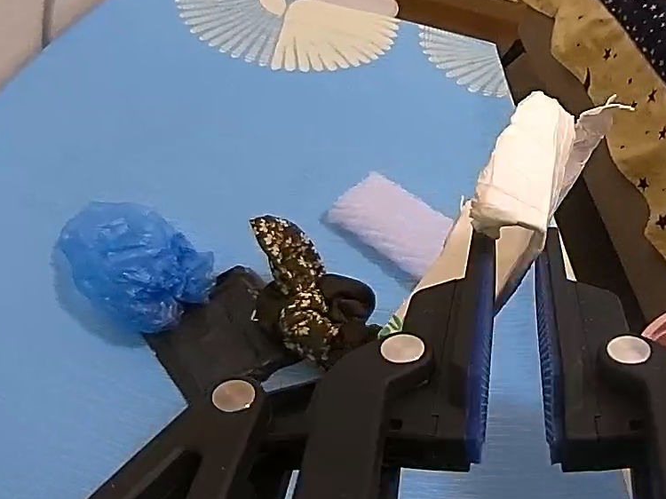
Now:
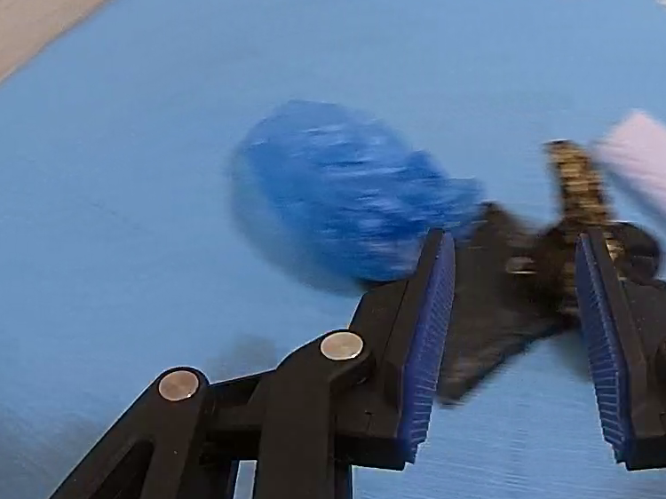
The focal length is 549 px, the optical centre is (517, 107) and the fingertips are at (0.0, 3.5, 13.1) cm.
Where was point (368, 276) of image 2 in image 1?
[143, 330]
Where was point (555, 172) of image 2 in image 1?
[259, 240]
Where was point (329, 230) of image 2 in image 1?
[107, 299]
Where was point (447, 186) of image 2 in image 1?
[192, 259]
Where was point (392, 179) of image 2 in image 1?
[152, 257]
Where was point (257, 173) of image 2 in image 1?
[69, 262]
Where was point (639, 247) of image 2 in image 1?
[344, 292]
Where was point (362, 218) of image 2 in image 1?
[128, 288]
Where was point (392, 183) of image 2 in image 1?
[151, 260]
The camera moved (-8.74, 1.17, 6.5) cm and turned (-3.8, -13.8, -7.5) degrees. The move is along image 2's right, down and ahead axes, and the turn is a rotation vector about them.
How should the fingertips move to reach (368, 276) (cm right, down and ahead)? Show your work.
In image 1: (143, 330)
Lens distortion: too large to triangulate
Depth ~ 19.5 cm
Right of the camera ~ -5.7 cm
Down from the camera ~ 6.4 cm
From the fingertips = (right, down, depth) - fingertips = (-5.7, 6.4, 19.5) - (0.0, 3.5, 13.1) = (-5.7, 2.9, 6.4) cm
Between the fingers? no
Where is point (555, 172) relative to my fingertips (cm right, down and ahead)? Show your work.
In image 1: (259, 240)
Lens distortion: too large to triangulate
Depth ~ 21.4 cm
Right of the camera = (x - centre x) * depth / focal length = (555 - 517) * 21.4 / 549 = 1.5 cm
Down from the camera = (y - centre y) * depth / focal length = (172 - 107) * 21.4 / 549 = 2.5 cm
From the fingertips = (right, down, depth) - fingertips = (1.5, 2.5, 21.4) - (0.0, 3.5, 13.1) = (1.5, -1.0, 8.3) cm
Between the fingers? no
